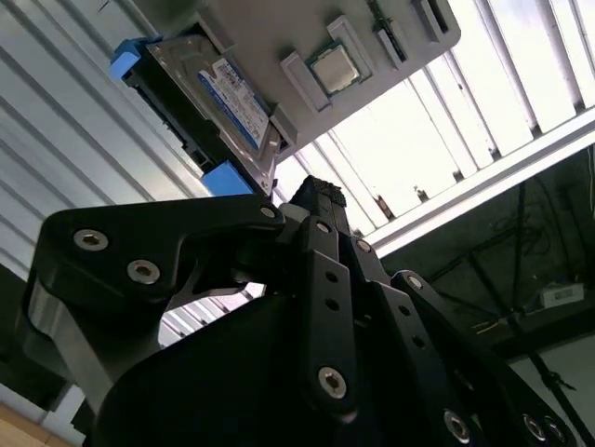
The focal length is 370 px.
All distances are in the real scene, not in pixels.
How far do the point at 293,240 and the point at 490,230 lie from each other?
1440 millimetres

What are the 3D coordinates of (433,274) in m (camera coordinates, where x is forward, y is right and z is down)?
(1.463, 0.548, 0.208)

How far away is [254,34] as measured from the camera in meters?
0.309

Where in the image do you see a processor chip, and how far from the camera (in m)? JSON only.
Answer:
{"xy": [335, 68], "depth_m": 0.312}

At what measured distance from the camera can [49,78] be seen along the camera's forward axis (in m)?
0.339

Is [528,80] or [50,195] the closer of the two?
[528,80]

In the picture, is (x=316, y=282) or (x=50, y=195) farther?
(x=50, y=195)

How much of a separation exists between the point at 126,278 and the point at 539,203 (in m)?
1.522

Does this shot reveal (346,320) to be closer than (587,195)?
Yes

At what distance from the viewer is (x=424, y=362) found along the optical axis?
0.253 ft

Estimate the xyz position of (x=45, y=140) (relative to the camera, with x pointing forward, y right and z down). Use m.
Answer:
(0.369, -0.253, -0.083)

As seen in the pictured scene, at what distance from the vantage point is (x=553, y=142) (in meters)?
0.356

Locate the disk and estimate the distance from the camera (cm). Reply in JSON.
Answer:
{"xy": [218, 93], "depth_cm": 23.3}

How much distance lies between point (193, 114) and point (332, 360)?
165 millimetres

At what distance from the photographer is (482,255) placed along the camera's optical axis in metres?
1.403

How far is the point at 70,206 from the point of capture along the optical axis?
408 mm

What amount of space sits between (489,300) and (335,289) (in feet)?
5.410

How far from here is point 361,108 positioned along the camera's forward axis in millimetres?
345

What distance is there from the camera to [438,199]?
391 millimetres
